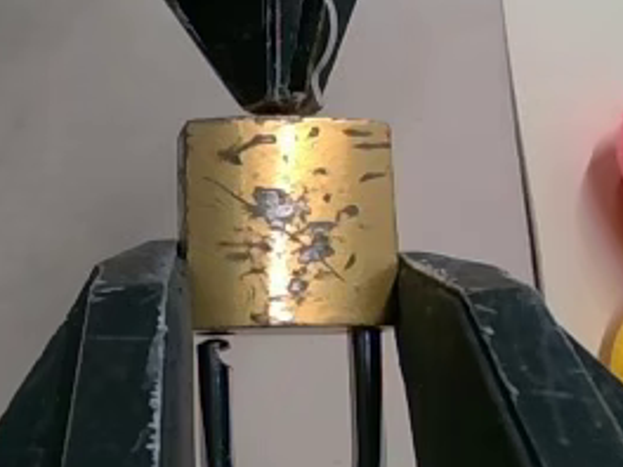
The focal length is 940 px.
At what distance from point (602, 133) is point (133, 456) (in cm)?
32.0

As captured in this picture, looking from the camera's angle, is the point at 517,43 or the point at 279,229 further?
the point at 517,43

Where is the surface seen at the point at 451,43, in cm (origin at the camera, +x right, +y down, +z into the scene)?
(4.9, -6.6, 32.5)

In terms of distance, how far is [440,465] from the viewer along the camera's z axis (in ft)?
0.295

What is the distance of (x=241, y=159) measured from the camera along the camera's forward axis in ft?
0.353

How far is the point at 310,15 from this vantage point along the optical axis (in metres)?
0.106

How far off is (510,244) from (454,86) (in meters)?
0.058

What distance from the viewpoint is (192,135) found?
110 mm

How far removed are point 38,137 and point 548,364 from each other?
16.7 cm

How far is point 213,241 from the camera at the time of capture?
10.7 cm

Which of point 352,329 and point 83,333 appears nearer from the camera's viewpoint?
point 83,333

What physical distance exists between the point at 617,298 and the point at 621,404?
25.7 centimetres

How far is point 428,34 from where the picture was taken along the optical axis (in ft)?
1.051

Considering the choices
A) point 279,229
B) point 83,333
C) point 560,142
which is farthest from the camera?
point 560,142

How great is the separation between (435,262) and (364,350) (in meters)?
0.014

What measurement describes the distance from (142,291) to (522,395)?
0.038 metres

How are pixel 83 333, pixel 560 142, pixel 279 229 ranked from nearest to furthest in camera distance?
1. pixel 83 333
2. pixel 279 229
3. pixel 560 142

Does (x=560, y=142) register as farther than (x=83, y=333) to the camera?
Yes

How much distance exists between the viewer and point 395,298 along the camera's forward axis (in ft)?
0.364

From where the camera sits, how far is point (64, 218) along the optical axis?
0.697 ft

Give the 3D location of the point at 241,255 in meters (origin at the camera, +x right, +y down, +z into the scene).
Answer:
(-0.008, 0.003, 0.106)

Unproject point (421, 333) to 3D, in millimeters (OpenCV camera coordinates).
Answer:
(12, 11, 102)

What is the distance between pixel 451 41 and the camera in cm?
32.6
